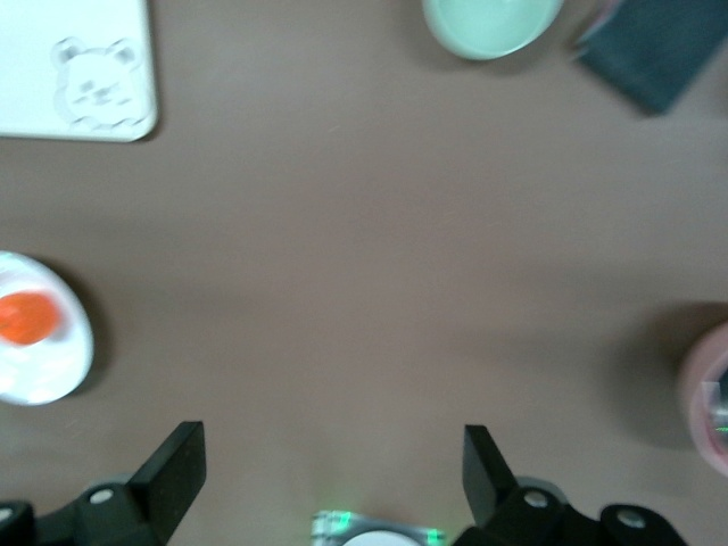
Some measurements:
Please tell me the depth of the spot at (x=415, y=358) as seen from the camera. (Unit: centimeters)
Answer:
approximately 56.8 cm
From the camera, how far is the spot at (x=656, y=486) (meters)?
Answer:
approximately 0.571 m
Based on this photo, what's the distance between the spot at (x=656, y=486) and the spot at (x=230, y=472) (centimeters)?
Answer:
approximately 59.3 cm
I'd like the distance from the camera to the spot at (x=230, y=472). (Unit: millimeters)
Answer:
approximately 661 mm
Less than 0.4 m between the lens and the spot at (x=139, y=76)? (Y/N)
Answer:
N
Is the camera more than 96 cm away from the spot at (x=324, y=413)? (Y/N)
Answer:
N
